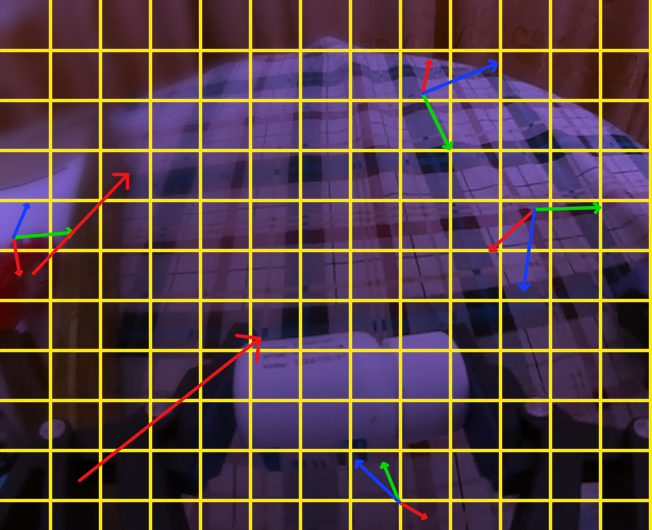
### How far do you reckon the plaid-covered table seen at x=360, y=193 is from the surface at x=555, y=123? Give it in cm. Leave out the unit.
16.0

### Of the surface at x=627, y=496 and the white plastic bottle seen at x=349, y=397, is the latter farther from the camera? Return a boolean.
true

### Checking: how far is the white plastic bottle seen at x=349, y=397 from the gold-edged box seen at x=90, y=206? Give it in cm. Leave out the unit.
15.2

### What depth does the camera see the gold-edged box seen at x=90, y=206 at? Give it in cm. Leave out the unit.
16.1

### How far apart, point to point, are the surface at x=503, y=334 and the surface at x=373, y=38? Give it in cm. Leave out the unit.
42.9

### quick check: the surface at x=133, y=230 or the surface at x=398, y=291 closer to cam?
surface at x=398, y=291

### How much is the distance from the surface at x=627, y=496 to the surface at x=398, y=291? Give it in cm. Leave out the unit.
13.3

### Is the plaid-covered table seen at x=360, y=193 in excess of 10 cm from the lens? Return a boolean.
true

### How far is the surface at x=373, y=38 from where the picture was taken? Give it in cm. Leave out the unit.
43.8

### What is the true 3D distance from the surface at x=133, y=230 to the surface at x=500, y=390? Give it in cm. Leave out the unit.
20.8

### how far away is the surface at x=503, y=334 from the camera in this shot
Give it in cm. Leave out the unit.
15.4

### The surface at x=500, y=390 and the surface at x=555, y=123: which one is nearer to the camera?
surface at x=500, y=390

